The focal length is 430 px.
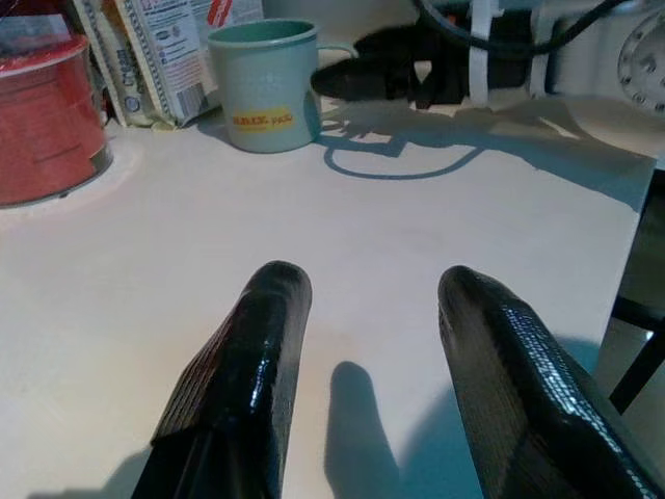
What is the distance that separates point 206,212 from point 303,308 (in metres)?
0.193

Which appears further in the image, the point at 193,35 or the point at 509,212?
the point at 193,35

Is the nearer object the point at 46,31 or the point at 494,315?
the point at 494,315

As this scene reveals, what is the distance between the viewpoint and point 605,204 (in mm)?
255

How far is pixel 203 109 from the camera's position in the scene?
0.380 m

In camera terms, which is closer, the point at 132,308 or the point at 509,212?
the point at 132,308

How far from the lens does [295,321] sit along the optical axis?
8.5 centimetres

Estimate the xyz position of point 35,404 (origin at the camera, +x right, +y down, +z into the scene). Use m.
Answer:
(-0.118, 0.060, 0.166)

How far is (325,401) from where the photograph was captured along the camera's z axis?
16.0 cm

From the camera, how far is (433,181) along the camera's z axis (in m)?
0.284

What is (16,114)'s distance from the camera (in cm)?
25.5

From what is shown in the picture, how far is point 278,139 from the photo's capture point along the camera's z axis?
0.321 m

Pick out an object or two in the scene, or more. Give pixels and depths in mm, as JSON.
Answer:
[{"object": "mug", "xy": [262, 87], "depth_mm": 295}]

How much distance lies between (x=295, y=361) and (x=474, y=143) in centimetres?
28.0

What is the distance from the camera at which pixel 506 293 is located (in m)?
0.080

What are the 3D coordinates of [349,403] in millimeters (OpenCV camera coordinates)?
(5, 58, 159)

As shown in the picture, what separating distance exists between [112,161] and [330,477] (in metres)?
0.299

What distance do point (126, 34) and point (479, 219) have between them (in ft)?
1.015
